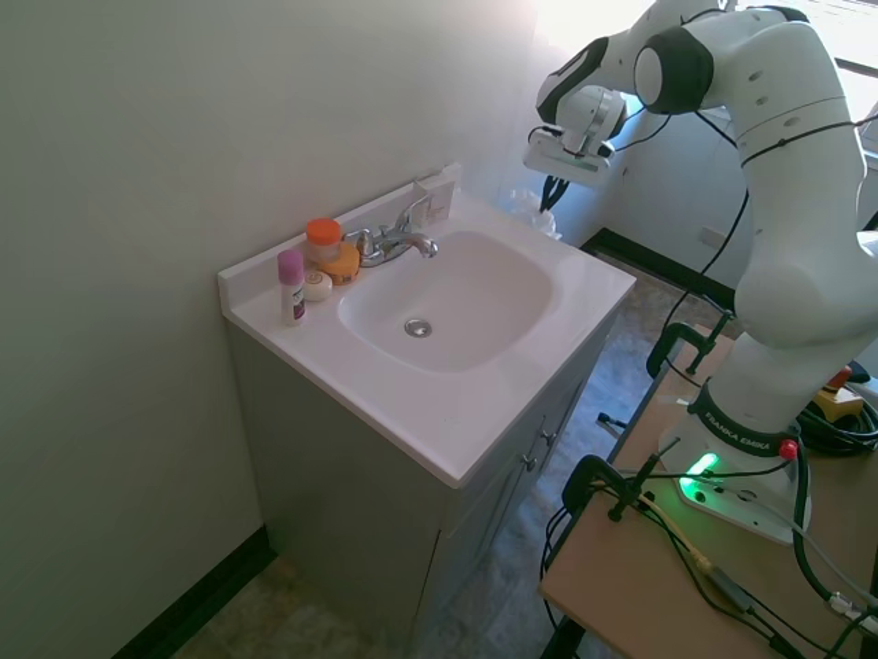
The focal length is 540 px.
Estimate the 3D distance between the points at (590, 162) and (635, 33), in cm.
39.6
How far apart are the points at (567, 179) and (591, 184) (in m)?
0.06
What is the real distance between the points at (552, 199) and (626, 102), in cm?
28.9
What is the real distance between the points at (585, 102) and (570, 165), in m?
0.20
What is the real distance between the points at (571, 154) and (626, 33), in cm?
34.8
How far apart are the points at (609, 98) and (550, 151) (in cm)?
19.5
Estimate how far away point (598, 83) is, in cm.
90.8
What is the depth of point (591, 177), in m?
1.23
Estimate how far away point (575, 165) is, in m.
1.21
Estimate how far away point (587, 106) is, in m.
1.02
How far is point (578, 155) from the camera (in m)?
1.19
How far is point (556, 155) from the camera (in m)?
1.20
